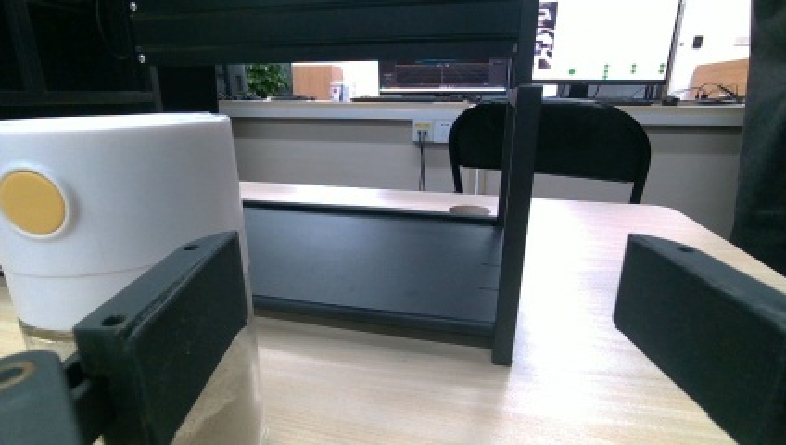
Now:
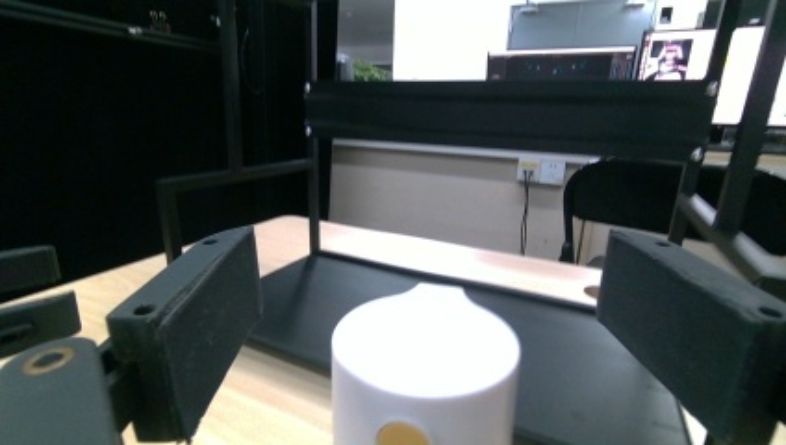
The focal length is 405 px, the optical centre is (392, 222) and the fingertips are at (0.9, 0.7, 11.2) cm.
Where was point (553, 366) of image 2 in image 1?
[406, 261]
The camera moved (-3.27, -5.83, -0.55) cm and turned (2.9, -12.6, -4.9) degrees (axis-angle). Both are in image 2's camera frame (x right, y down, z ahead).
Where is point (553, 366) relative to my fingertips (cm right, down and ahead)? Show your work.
In image 1: (406, 261)
Lens distortion: small
Corrected for the turn = (406, 261) rotated by (-2.9, 12.6, 4.9) degrees = (493, 288)
Shift in y = 288 - 366 = -78 px
Pixels from centre = 288 - 222 = 66 px
Depth = (focal length · move down - pixels from centre · move ahead) / shift = (405 · (-5.83) - 66 · (-0.55)) / (-78) = (-2361.15 - (-36.3)) / (-78) = -2324.85 / (-78) = 29.8 cm
Right of the camera = (x - centre x) · depth / focal length = (553 - 392) · 29.8 / 405 = 11.8 cm
Down from the camera = (y - centre y) · depth / focal length = (366 - 222) · 29.8 / 405 = 10.6 cm
Offset = (right, down, depth) - fingertips = (11.8, 10.6, 29.8) - (0.9, 0.7, 11.2) = (10.9, 9.9, 18.6) cm
Would closing now pinch that exact spot? no
